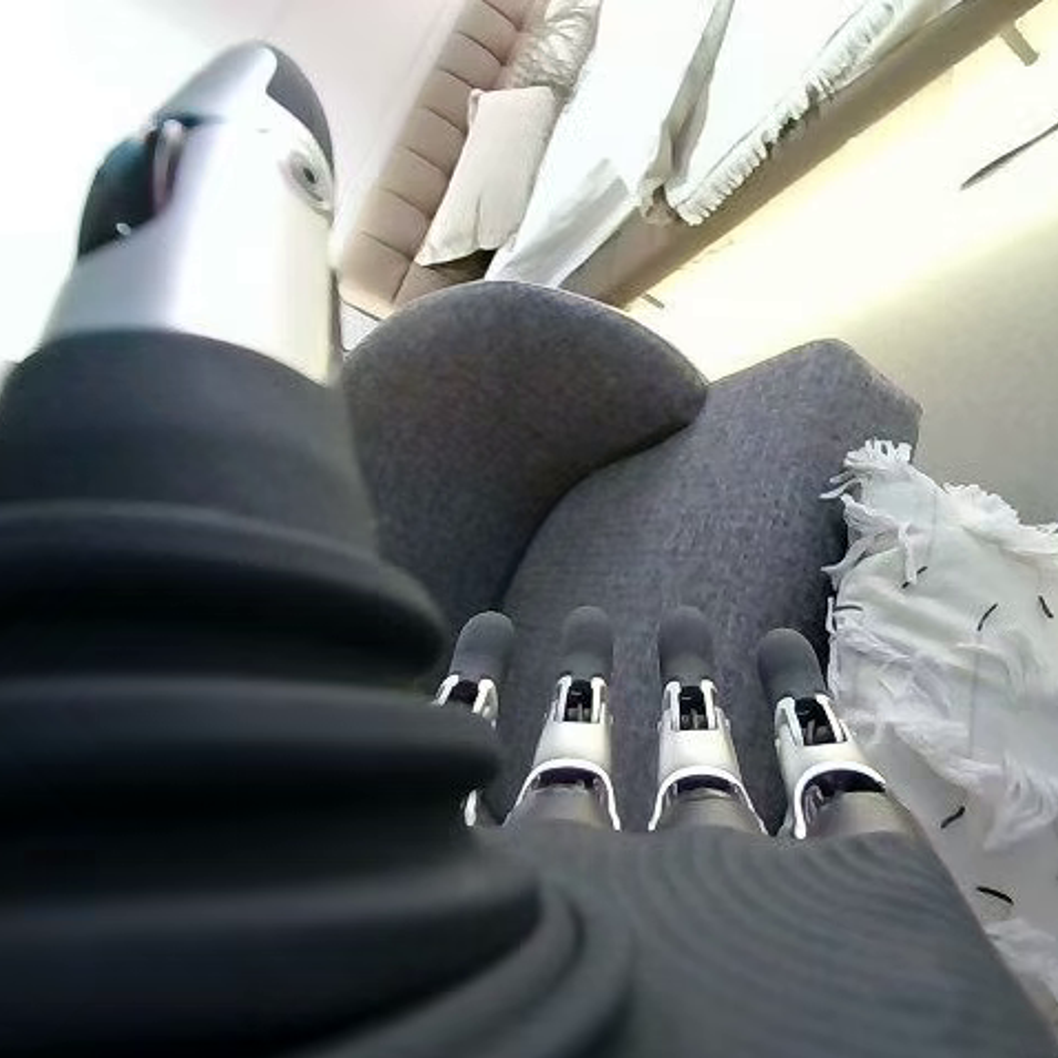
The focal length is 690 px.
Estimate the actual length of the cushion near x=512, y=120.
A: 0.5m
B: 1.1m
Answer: A
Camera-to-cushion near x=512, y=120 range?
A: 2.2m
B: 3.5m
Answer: A
